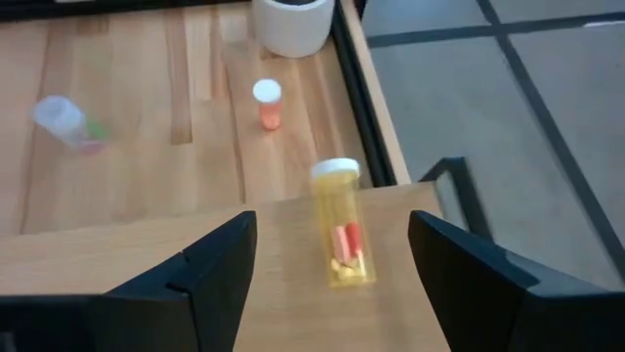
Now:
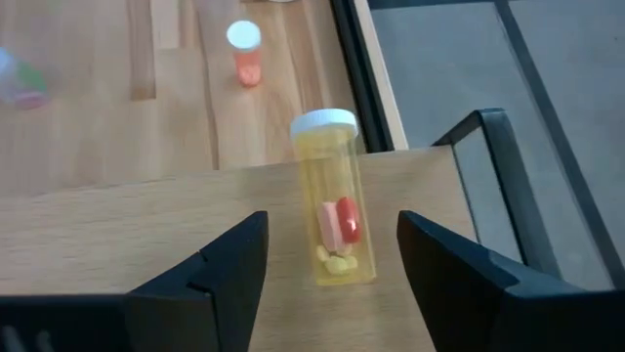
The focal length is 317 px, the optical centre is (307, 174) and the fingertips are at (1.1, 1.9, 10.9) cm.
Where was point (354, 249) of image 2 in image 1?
[359, 261]
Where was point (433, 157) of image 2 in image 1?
[420, 191]
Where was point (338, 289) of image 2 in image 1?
[347, 292]
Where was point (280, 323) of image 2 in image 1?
[301, 320]
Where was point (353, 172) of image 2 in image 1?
[356, 204]
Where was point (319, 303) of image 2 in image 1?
[333, 303]
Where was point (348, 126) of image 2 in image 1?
[352, 171]
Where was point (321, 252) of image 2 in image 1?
[334, 264]
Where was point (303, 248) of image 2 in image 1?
[320, 262]
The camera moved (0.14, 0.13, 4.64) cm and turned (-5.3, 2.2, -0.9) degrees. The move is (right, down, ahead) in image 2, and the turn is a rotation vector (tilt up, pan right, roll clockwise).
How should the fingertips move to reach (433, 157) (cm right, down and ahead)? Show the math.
Same point in image 1: (420, 191)
Lens distortion: small
With the camera's turn undone = (420, 191) rotated by (5.3, -2.2, 0.9) degrees = (406, 163)
Parallax in x = 406 − 433 = -27 px
Pixels from centre = 406 − 307 = 99 px
Depth = (focal length × move right − pixels from centre × move ahead) / parallax = (317 × 0.14 − 99 × 4.64) / (-27) = (44.38 − 459.36) / (-27) = -414.98 / (-27) = 15.4 cm
Right of the camera = (x − centre x) × depth / focal length = (433 − 307) × 15.4 / 317 = 6.1 cm
Down from the camera = (y − centre y) × depth / focal length = (157 − 174) × 15.4 / 317 = -0.8 cm
From the fingertips = (right, down, depth) − fingertips = (6.1, -0.8, 15.4) − (1.1, 1.9, 10.9) = (5.0, -2.7, 4.5) cm
Between the fingers? no
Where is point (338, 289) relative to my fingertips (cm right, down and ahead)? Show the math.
Same point in image 1: (347, 292)
Lens distortion: small
With the camera's turn undone = (347, 292) rotated by (5.3, -2.2, 0.9) degrees = (332, 260)
Parallax in y = 260 − 289 = -29 px
Pixels from centre = 260 − 174 = 86 px
Depth = (focal length × move down − pixels from centre × move ahead) / parallax = (317 × 0.13 − 86 × 4.64) / (-29) = (41.21 − 399.04) / (-29) = -357.83 / (-29) = 12.3 cm
Right of the camera = (x − centre x) × depth / focal length = (338 − 307) × 12.3 / 317 = 1.2 cm
Down from the camera = (y − centre y) × depth / focal length = (289 − 174) × 12.3 / 317 = 4.5 cm
From the fingertips = (right, down, depth) − fingertips = (1.2, 4.5, 12.3) − (1.1, 1.9, 10.9) = (0.1, 2.6, 1.4) cm
Between the fingers? no
